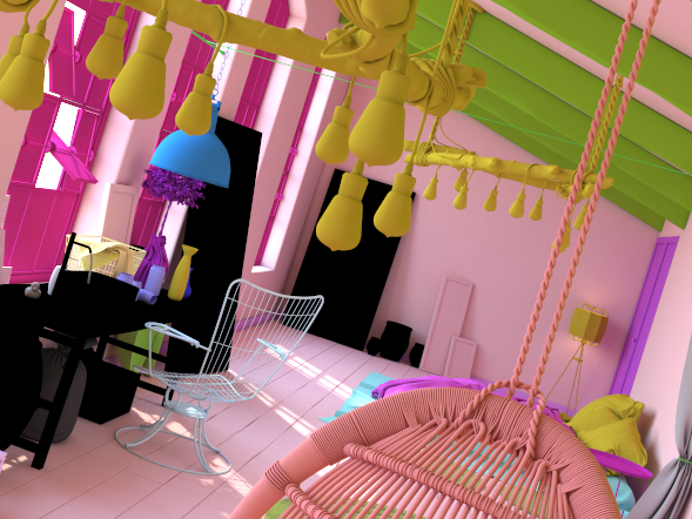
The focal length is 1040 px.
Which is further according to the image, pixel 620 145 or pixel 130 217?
pixel 620 145

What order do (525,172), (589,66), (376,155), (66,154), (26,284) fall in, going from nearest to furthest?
(376,155)
(26,284)
(66,154)
(525,172)
(589,66)

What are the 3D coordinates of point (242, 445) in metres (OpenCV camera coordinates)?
(-0.72, 1.29, 7.31)

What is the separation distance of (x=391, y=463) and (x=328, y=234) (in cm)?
67

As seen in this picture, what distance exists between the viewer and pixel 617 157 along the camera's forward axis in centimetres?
1003

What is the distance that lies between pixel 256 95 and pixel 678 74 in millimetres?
5471

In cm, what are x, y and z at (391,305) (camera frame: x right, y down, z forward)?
(61, 62, 1408)

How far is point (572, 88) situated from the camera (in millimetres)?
8124

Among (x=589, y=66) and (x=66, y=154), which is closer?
(x=66, y=154)

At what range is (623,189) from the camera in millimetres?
11801

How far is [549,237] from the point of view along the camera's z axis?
13.8 m

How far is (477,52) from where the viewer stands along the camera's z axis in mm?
10208

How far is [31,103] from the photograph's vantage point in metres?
2.31

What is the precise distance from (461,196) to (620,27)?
1961 millimetres

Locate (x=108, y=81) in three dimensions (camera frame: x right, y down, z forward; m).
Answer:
(-1.61, -1.21, 6.99)

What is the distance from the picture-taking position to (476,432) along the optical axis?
1.83 meters

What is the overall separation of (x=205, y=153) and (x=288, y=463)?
4.69 meters

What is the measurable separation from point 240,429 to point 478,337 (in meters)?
6.68

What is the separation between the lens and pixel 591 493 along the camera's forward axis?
5.56 feet

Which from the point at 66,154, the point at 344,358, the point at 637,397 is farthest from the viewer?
the point at 344,358

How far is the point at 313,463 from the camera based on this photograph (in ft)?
6.07

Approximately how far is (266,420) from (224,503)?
2.27m

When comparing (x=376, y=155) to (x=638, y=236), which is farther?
(x=638, y=236)
